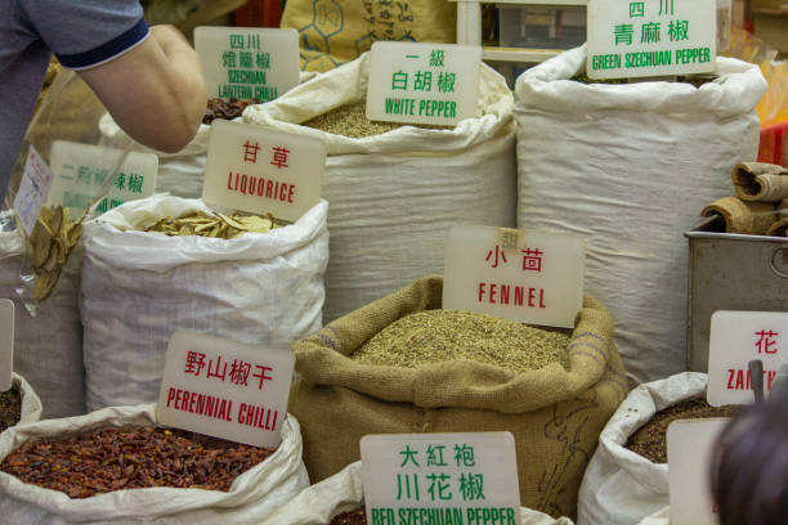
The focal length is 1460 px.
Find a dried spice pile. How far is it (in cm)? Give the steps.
Position in the image: (464, 341)
Edge pixels: (358, 349), (567, 344)
Size in pixels = √((567 - 358)² + (349 - 344)²) = 209 px
Real size ≈ 33.1 cm
Distance from the camera = focal length · real size / size in pixels = 1460 · 33.1 / 209 = 231.2 cm
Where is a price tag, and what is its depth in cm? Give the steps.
Position in the image: (514, 274)
Edge pixels: (443, 264), (582, 283)
Size in pixels = √((582 - 443)² + (283 - 264)²) = 140 px
Real size ≈ 23.5 cm
Distance from the camera = focal length · real size / size in pixels = 1460 · 23.5 / 140 = 245.1 cm
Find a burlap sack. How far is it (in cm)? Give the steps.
Position in the image: (460, 396)
Edge pixels: (295, 381), (612, 412)
Size in pixels = √((612 - 295)² + (412 - 381)²) = 319 px
Real size ≈ 48.4 cm
Distance from the camera = focal length · real size / size in pixels = 1460 · 48.4 / 319 = 221.5 cm
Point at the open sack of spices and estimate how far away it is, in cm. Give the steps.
Position in the image: (634, 184)
Edge pixels: (626, 84), (644, 380)
Size in pixels = √((644 - 626)² + (380 - 84)²) = 297 px
Real size ≈ 51.3 cm
Distance from the camera = focal length · real size / size in pixels = 1460 · 51.3 / 297 = 252.2 cm
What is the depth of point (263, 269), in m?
2.355
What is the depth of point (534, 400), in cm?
215.4
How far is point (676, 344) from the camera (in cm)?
254.6
